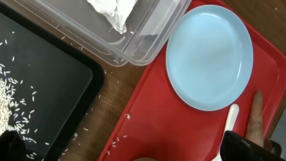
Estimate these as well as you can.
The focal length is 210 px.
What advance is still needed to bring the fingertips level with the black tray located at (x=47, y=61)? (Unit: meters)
The along-axis distance from the fingertips to the black tray located at (x=47, y=61) works out to 0.200 meters.
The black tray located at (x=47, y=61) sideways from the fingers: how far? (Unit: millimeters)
To line the gripper up with the black tray located at (x=47, y=61), it needs to move 109 millimeters to the left.
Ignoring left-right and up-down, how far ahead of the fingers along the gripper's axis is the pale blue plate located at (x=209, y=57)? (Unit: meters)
In the gripper's forward direction, the gap from the tips to the pale blue plate located at (x=209, y=57) measures 0.276 meters.
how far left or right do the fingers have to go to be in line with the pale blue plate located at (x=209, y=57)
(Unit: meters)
The side offset from the fingertips to the pale blue plate located at (x=209, y=57) works out to 0.158 meters to the right.
